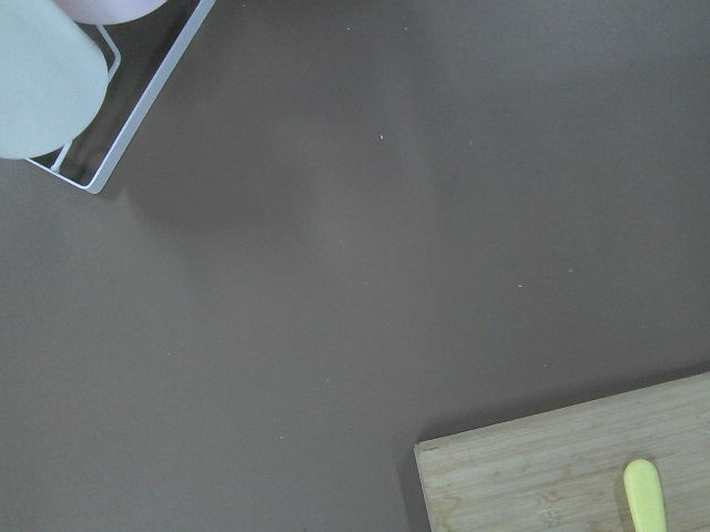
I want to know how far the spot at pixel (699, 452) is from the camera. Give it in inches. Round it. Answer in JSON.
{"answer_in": 13}
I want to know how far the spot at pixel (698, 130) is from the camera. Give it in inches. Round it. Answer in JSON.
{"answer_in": 14}
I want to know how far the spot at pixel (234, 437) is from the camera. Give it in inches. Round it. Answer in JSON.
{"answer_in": 13}
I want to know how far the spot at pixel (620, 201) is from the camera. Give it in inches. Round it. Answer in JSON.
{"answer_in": 14}
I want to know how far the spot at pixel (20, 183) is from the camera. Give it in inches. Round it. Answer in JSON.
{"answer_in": 13}
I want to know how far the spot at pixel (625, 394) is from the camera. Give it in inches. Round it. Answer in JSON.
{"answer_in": 13}
